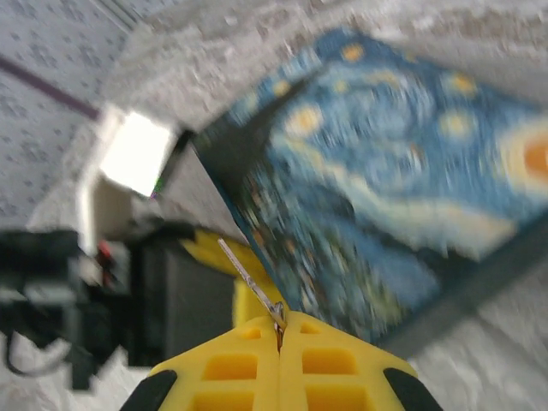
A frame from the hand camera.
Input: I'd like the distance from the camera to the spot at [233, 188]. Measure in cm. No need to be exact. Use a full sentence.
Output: From the viewpoint of this photo, the spot at [233, 188] is 21 cm away.
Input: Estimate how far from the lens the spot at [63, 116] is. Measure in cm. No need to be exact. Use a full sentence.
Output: The spot at [63, 116] lies at roughly 67 cm from the camera.
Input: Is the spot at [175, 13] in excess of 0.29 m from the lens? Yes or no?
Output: yes
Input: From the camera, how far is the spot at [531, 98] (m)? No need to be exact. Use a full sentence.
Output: The distance from the camera to the spot at [531, 98] is 0.21 m.
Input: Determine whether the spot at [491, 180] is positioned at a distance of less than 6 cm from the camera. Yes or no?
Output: no
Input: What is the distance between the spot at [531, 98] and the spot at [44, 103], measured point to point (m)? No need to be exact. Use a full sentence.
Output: The vector from the spot at [531, 98] to the spot at [44, 103] has a length of 0.76 m.
